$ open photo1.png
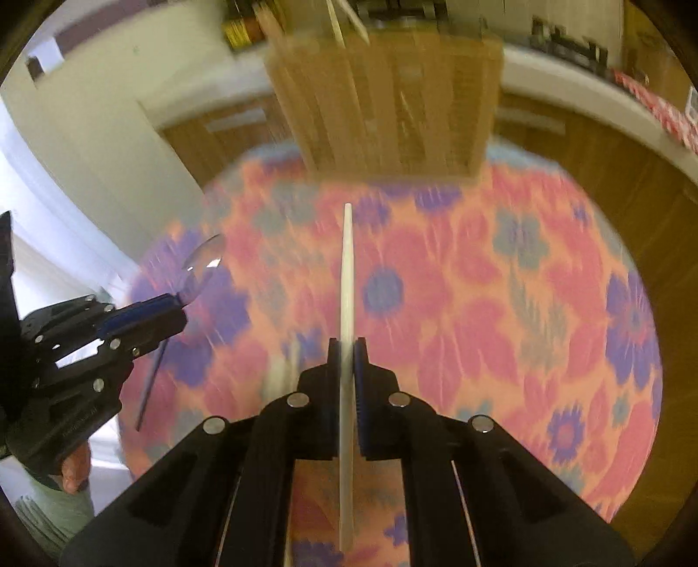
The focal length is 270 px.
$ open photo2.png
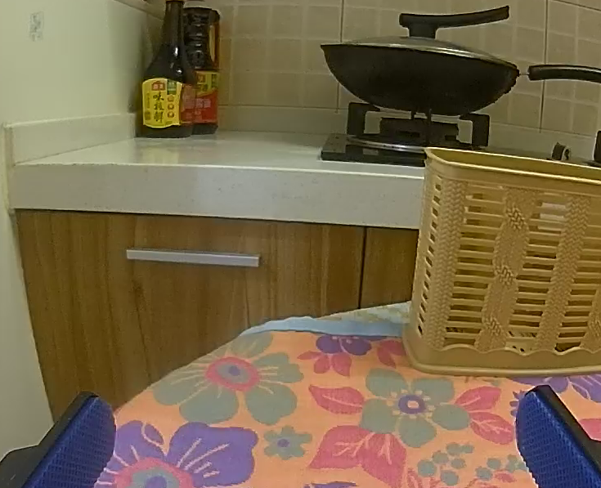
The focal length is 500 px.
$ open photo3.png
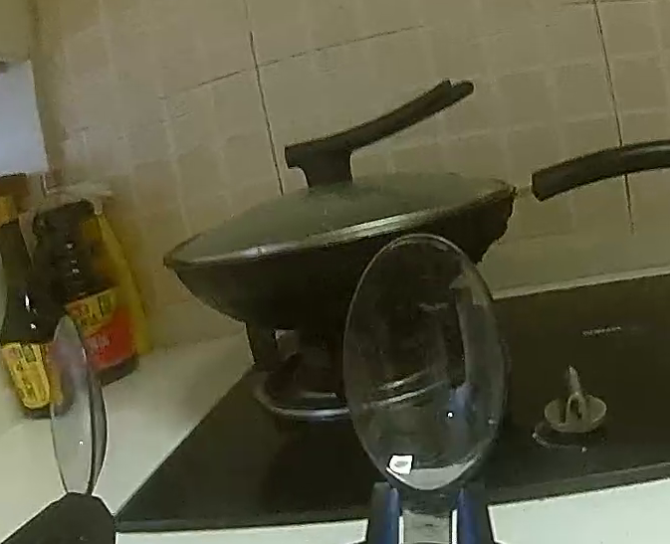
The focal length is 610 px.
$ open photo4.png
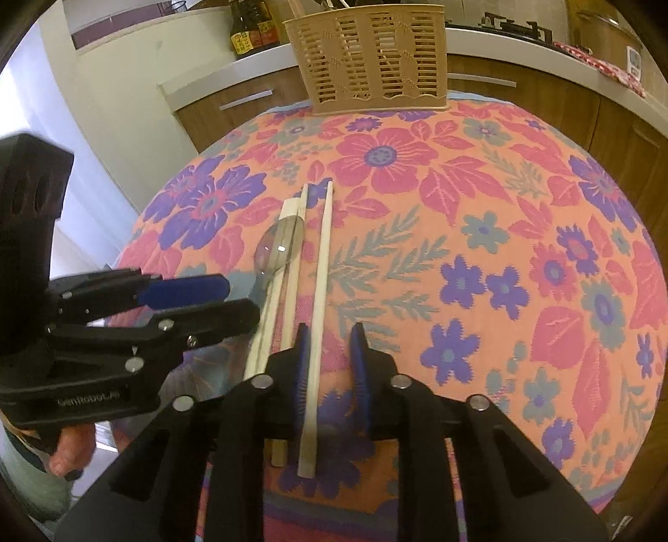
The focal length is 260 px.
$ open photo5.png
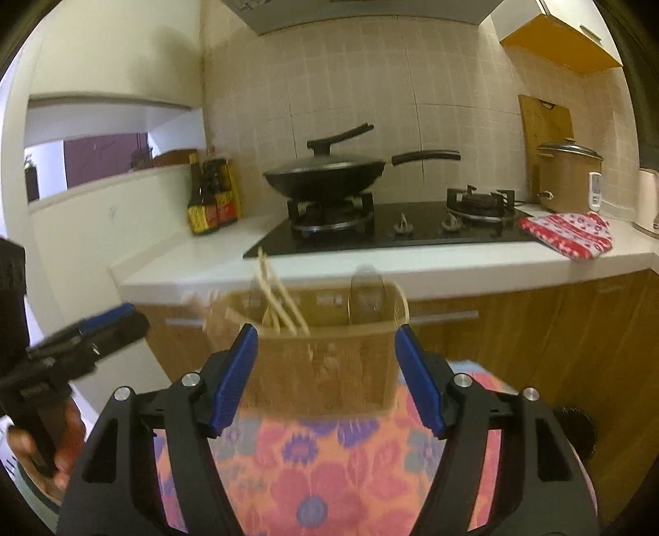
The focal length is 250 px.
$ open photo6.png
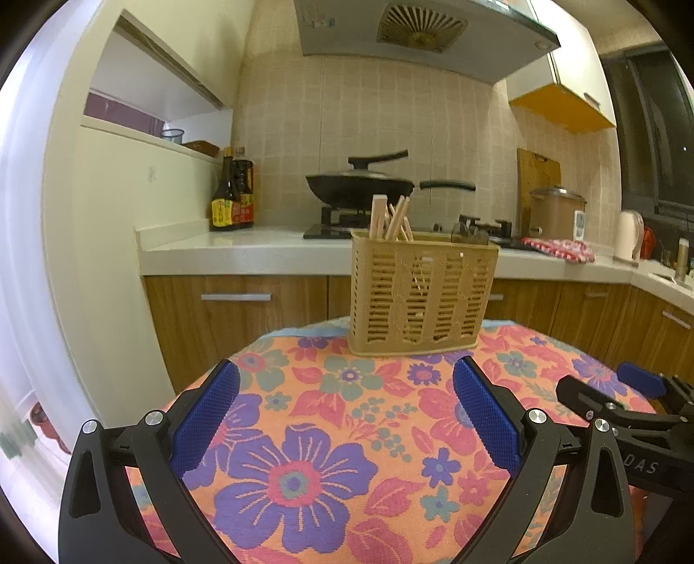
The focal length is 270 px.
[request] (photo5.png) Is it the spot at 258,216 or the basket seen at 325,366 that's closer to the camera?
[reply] The basket seen at 325,366.
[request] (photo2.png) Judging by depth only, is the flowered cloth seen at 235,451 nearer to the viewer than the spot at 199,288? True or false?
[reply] True.
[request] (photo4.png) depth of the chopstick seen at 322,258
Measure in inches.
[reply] 6.3 in.
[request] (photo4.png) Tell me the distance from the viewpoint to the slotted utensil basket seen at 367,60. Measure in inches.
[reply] 8.9 in.
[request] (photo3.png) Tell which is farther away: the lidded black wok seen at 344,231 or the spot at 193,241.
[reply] The spot at 193,241.
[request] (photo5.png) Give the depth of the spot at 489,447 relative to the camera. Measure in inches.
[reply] 7.1 in.
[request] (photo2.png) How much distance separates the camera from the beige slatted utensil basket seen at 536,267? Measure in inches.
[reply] 12.0 in.
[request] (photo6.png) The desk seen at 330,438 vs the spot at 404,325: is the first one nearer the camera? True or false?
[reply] True.
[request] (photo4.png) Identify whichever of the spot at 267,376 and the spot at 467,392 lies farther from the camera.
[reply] The spot at 467,392.
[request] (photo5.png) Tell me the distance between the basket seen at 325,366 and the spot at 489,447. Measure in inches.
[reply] 8.3 in.
